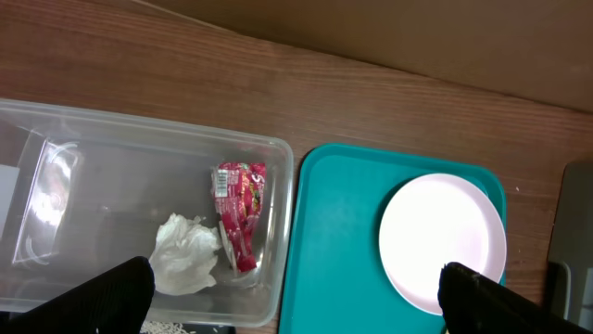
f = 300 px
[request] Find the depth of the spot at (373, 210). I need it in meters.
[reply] 0.423 m
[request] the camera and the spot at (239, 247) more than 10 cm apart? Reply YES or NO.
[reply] YES
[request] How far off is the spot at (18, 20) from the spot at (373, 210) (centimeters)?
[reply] 54.9 cm
